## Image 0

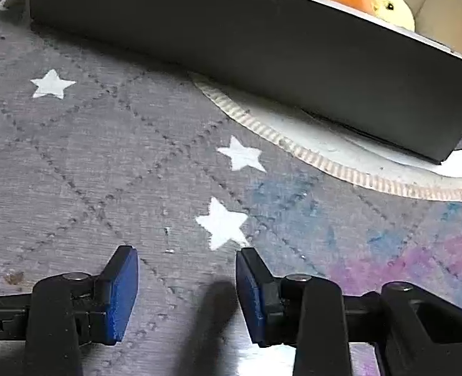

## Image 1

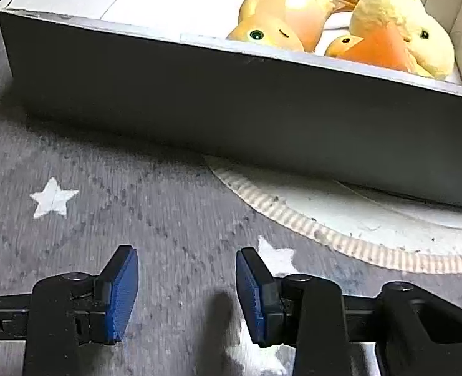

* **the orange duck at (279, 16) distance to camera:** 24.6 cm
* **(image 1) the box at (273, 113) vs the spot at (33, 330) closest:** The spot at (33, 330)
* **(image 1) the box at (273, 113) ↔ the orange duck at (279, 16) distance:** 7.6 cm
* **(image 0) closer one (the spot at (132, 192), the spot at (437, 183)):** The spot at (132, 192)
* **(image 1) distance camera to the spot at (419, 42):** 25.2 cm
